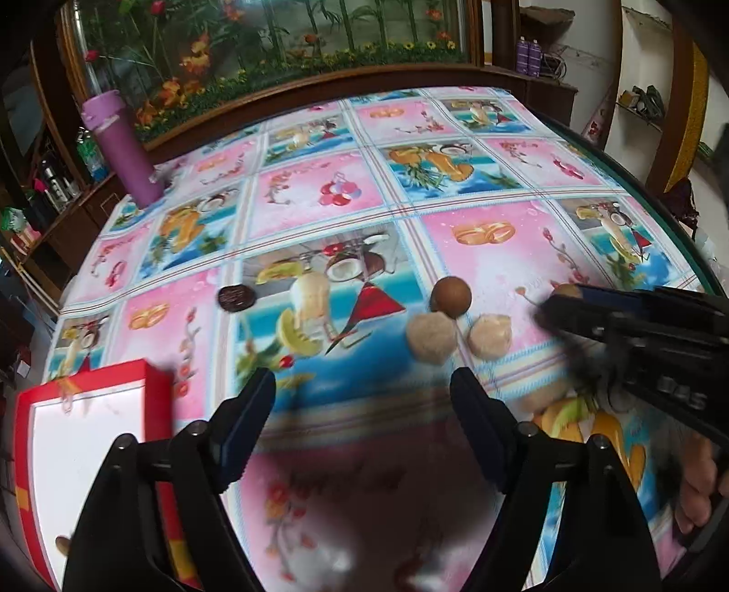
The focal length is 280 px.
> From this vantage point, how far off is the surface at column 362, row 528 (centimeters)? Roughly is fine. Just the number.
10
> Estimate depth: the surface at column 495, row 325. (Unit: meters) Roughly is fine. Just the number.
0.14
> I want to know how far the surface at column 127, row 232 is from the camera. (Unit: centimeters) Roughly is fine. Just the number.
30
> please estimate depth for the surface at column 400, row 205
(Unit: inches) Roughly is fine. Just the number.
9
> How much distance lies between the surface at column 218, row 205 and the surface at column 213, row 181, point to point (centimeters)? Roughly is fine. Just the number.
8
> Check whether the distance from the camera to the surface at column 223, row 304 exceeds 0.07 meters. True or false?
true
